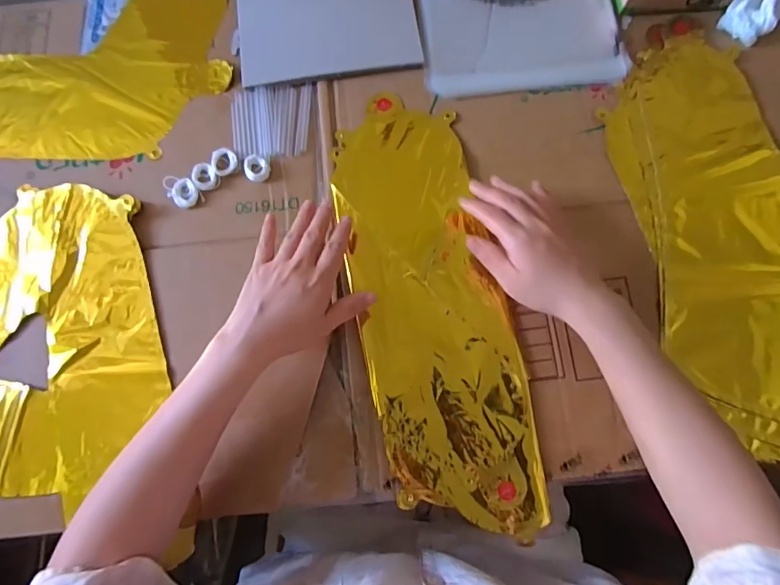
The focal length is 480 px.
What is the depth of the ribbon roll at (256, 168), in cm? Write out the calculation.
Endpoints: (256, 154), (256, 182)
Actual size ≈ 2.8 cm
Size in the image = 182 − 154 = 28 px
Distance = focal length × actual size ÷ size in the image = 480 × 2.8 ÷ 28 = 48.0 cm
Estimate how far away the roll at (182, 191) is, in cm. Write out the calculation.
Endpoints: (184, 177), (184, 209)
Actual size ≈ 3.1 cm
Size in the image = 209 − 177 = 32 px
Distance = focal length × actual size ÷ size in the image = 480 × 3.1 ÷ 32 = 46.5 cm
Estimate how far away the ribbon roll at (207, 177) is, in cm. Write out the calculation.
Endpoints: (190, 177), (219, 177)
Actual size ≈ 2.9 cm
Size in the image = 219 − 190 = 29 px
Distance = focal length × actual size ÷ size in the image = 480 × 2.9 ÷ 29 = 48.0 cm
